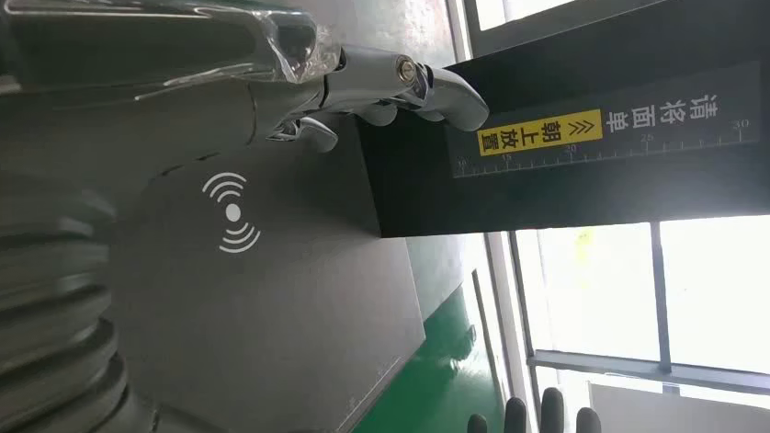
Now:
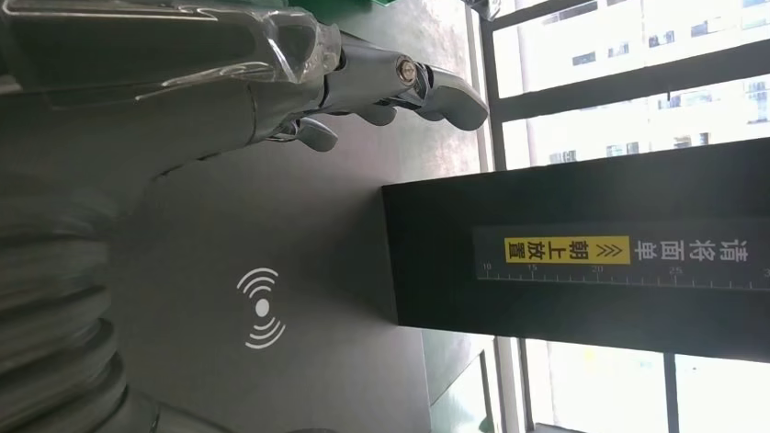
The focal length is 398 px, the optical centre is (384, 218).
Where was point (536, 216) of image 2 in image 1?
[506, 103]
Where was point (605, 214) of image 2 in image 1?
[574, 90]
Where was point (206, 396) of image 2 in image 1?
[183, 294]
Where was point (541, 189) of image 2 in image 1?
[510, 74]
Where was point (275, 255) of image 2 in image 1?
[240, 160]
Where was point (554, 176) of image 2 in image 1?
[518, 57]
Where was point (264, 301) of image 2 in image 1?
[234, 207]
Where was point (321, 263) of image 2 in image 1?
[292, 173]
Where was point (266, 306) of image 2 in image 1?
[238, 211]
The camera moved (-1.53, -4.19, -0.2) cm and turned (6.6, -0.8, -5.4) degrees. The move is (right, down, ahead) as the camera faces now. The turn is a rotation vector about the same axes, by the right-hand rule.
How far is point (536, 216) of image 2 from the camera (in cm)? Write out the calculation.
Same point in image 1: (506, 103)
Lens distortion: small
With the camera's turn undone = (506, 103) rotated by (-6.6, 0.8, 5.4) degrees = (517, 163)
Disparity in y = 163 - 216 = -53 px
Pixels from centre = 163 - 218 = -55 px
Depth = (focal length * move down - pixels from centre * move ahead) / disparity = (398 * (-4.19) - (-55) * (-0.2)) / (-53) = (-1667.62 - 11) / (-53) = -1678.62 / (-53) = 31.7 cm
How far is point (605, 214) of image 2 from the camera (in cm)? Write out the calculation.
Same point in image 1: (574, 90)
Lens distortion: small
With the camera's turn undone = (574, 90) rotated by (-6.6, 0.8, 5.4) degrees = (584, 156)
Disparity in y = 156 - 214 = -58 px
Pixels from centre = 156 - 218 = -62 px
Depth = (focal length * move down - pixels from centre * move ahead) / disparity = (398 * (-4.19) - (-62) * (-0.2)) / (-58) = (-1667.62 - 12.4) / (-58) = -1680.02 / (-58) = 29.0 cm
